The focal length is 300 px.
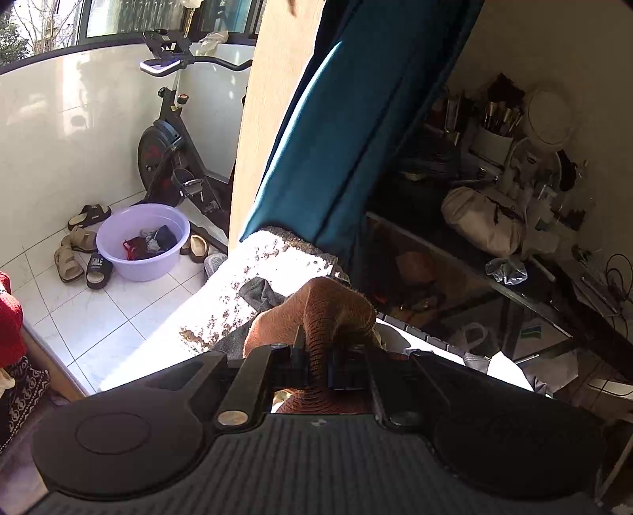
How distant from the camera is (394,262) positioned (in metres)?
0.924

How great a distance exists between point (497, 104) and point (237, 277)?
781 mm

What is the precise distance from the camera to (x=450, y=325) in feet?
3.579

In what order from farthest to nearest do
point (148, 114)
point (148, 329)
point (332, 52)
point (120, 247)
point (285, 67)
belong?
point (148, 114), point (120, 247), point (148, 329), point (285, 67), point (332, 52)

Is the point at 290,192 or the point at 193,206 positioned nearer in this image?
the point at 290,192

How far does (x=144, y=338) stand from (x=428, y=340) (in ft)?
3.083

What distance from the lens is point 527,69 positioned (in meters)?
0.630

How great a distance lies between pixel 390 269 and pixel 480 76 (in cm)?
73.2

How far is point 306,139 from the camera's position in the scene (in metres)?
0.462

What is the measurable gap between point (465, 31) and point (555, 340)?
3.025ft

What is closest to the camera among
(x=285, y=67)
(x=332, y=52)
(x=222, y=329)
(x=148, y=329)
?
(x=332, y=52)

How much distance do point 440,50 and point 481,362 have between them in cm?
60.1

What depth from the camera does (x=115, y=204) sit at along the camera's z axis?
143.6cm

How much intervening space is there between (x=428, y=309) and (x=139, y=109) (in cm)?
174.1

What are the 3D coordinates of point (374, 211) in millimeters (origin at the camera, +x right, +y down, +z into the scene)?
(115, -104, 588)

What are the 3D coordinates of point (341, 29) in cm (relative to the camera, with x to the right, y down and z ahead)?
(3.2, -32.8, 31.9)

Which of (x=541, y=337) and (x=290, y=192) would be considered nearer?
(x=290, y=192)

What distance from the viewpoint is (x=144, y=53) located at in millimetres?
1089

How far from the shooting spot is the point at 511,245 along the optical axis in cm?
50.9

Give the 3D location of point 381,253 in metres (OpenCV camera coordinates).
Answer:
(0.203, -0.030, 0.929)

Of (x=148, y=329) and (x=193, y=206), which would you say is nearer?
(x=148, y=329)

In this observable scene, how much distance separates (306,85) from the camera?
396mm

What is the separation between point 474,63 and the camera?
2.349 ft
